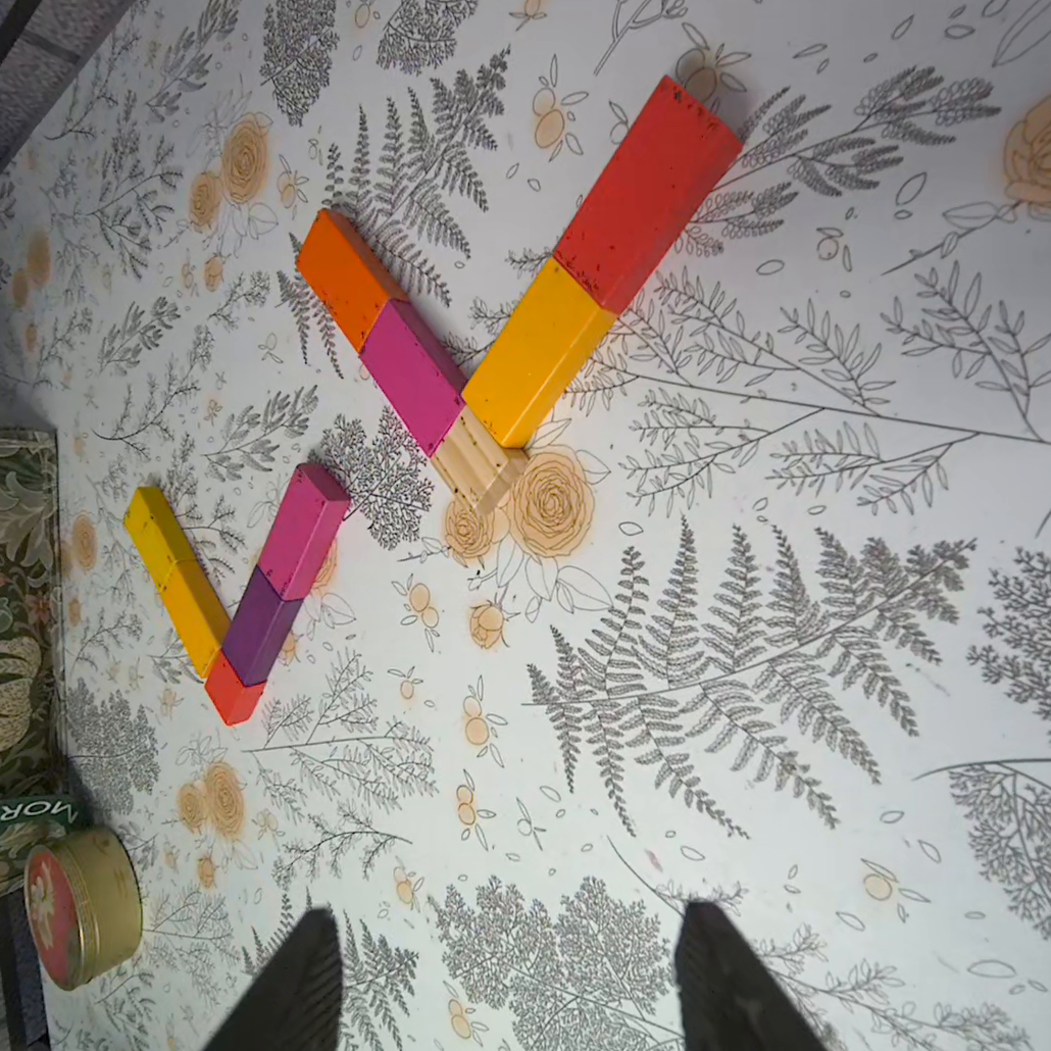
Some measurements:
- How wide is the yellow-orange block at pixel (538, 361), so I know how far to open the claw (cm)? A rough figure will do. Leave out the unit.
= 3
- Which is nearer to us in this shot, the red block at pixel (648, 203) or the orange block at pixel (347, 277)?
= red block
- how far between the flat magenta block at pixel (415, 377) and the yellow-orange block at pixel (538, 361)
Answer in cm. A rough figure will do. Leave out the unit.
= 6
